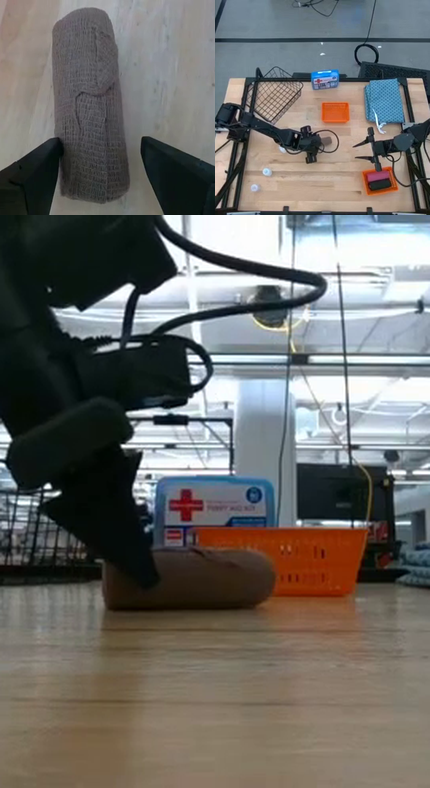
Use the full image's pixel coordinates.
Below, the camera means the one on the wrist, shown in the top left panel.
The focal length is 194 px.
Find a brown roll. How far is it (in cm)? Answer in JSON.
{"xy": [88, 95], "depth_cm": 10.6}
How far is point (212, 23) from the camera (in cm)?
13.7
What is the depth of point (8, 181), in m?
0.060
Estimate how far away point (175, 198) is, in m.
0.075
